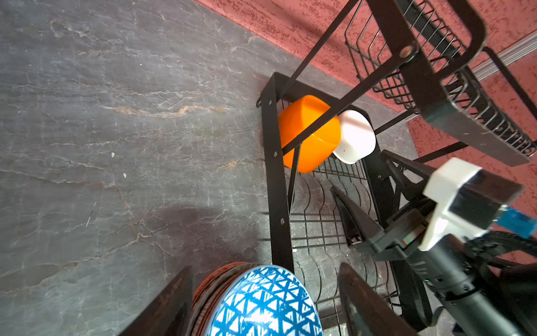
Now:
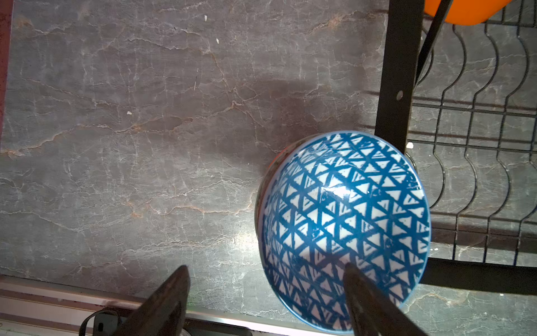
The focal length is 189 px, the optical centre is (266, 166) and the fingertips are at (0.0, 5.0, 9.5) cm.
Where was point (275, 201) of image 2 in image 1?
out of view
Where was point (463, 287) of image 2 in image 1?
out of view
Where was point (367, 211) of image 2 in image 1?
[279, 327]
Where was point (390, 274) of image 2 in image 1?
out of view
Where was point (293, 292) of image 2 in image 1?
out of view
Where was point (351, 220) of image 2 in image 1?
out of view
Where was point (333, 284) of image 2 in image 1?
out of view
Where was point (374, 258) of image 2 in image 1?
out of view
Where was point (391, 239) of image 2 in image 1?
out of view
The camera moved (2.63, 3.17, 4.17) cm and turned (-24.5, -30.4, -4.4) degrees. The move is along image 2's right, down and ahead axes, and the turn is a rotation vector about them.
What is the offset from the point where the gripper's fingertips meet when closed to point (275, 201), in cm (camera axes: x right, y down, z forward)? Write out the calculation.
Same point in image 1: out of view, so can't triangulate
Depth by eye ≈ 14.1 cm
Right of the camera = (x − centre x) × depth ÷ focal length = (275 − 266) × 14.1 ÷ 189 = 0.7 cm
Down from the camera = (y − centre y) × depth ÷ focal length = (201 − 166) × 14.1 ÷ 189 = 2.6 cm
From the fingertips = (right, down, depth) − fingertips = (0.7, 2.6, 14.1) − (0.0, 5.0, 9.5) = (0.7, -2.4, 4.6) cm
Would the fingertips close on that exact spot? no
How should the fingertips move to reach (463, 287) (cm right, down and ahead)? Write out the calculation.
Same point in image 1: out of view, so can't triangulate
Depth by eye ≈ 16.6 cm
Right of the camera ≈ 17.4 cm
Down from the camera ≈ 10.0 cm
From the fingertips = (right, down, depth) − fingertips = (17.4, 10.0, 16.6) − (0.0, 5.0, 9.5) = (17.4, 5.0, 7.1) cm
Would the fingertips close on that exact spot? no
